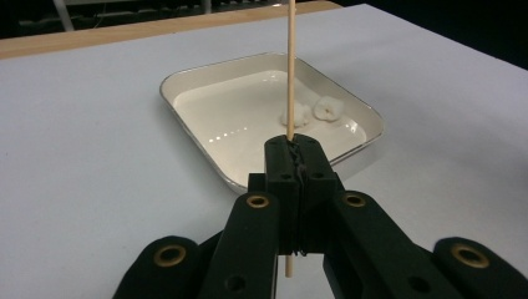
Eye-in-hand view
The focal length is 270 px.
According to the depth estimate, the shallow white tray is 10 inches from the camera.
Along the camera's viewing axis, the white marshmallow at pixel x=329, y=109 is 9 inches out.
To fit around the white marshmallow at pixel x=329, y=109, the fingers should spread 1 inch.
